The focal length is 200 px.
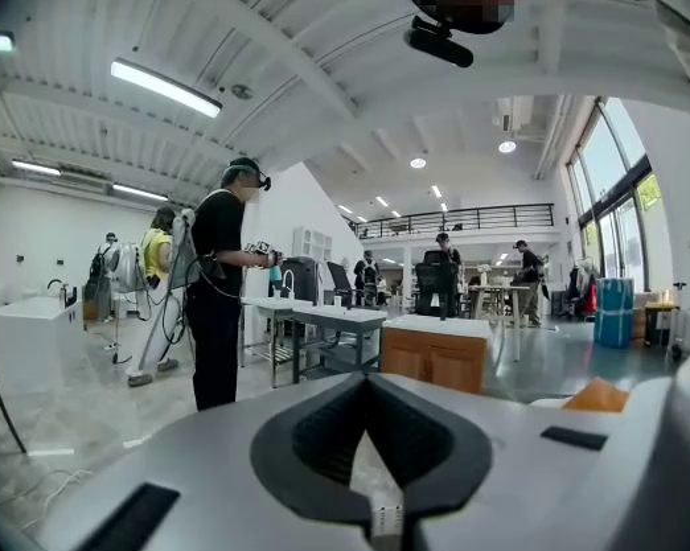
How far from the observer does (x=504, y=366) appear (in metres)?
1.438

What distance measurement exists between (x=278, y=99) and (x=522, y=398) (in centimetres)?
343.6

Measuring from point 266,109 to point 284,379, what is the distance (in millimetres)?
3045

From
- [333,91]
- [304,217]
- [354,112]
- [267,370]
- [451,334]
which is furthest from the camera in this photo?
[304,217]

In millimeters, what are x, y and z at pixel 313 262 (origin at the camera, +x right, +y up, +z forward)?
(-451, 191, 2872)

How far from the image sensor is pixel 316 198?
4660 mm

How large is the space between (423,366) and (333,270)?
67.92 inches

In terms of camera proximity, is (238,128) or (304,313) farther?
(238,128)

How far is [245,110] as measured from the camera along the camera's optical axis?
185.0 centimetres

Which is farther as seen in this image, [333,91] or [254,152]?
[254,152]

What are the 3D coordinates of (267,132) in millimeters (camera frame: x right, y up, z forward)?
(-1076, 1915, 2285)

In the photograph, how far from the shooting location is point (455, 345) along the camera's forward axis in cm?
91.9

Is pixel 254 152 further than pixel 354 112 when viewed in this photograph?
Yes

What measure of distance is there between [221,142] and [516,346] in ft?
15.005

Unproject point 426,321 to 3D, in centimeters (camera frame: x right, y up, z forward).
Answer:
(55.3, -32.1, 127.8)

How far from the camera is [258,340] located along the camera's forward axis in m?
2.656

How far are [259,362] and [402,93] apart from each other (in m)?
3.445

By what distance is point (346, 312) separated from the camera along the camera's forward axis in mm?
1640

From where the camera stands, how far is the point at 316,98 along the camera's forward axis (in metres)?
1.715

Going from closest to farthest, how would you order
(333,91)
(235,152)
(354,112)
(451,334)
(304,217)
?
(451,334), (333,91), (354,112), (235,152), (304,217)

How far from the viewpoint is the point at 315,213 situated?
463.3cm

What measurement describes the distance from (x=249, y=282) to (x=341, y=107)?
8.126 ft

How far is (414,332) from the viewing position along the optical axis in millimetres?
1072
